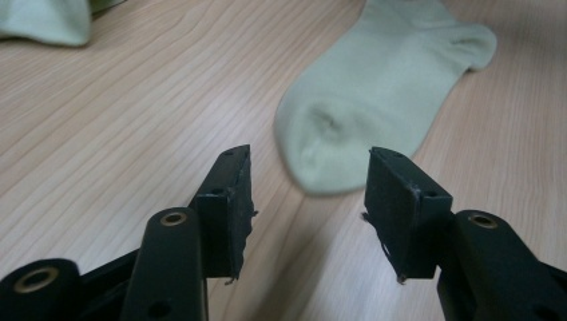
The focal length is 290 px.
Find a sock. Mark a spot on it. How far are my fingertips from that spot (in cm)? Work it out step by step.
Where the fingertips would meet: at (309, 177), depth ≈ 11.2 cm
Sock: at (361, 103), depth ≈ 15.9 cm
Ahead = object depth − fingertip depth = 15.9 − 11.2 = 4.7 cm
Right of the fingertips ≈ 3.3 cm
Down from the fingertips ≈ -3.8 cm
Straight-line distance = √(ahead² + right² + down²) = √(4.7² + 3.3² + (-3.8)²) = 6.9 cm
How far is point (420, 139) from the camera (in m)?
0.156
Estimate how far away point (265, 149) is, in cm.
14.0
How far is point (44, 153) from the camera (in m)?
0.123
